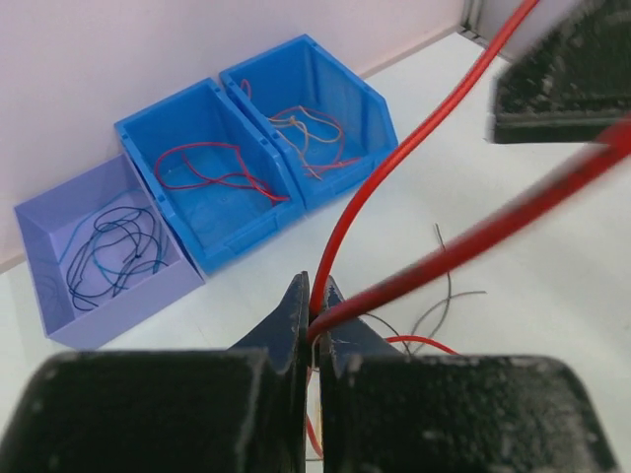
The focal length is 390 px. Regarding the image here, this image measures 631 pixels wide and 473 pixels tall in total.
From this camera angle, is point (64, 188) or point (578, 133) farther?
point (64, 188)

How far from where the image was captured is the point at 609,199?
1.684 ft

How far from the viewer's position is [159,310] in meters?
0.49

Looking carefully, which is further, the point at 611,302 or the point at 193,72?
the point at 193,72

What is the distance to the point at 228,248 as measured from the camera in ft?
1.56

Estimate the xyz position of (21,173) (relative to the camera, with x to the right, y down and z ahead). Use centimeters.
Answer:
(-39.4, -8.7, 50.5)

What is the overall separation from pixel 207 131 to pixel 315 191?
22.5 centimetres

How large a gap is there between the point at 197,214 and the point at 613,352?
1.784ft

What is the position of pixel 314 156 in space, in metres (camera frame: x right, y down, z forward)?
(-0.008, -0.130, 0.601)

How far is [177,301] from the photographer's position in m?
0.50

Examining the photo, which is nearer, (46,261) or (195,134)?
(46,261)

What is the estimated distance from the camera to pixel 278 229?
1.673ft

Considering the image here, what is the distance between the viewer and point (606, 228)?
19.30 inches

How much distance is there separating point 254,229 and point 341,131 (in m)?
0.24

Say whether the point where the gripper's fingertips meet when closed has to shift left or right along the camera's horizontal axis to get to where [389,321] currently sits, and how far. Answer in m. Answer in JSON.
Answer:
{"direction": "right", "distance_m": 0.086}

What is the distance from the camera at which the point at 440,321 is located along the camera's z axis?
449 millimetres

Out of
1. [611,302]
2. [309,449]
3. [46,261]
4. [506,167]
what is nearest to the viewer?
[309,449]

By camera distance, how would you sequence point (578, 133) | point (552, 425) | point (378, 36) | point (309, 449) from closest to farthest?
point (552, 425), point (578, 133), point (309, 449), point (378, 36)

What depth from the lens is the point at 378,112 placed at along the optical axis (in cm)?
50.8

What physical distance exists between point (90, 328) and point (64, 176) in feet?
0.78

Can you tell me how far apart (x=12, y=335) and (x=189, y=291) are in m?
0.24

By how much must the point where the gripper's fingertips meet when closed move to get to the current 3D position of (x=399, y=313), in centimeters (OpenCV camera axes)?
(9.8, 7.1, 30.9)

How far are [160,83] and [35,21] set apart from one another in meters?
0.15

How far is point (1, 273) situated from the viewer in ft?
1.82

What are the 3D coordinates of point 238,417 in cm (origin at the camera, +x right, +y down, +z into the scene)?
(-0.7, 1.5, 3.2)

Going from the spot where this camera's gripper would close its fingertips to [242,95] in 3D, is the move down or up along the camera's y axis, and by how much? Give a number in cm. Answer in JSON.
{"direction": "up", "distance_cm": 21.9}

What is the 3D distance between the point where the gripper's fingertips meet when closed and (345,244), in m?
0.37
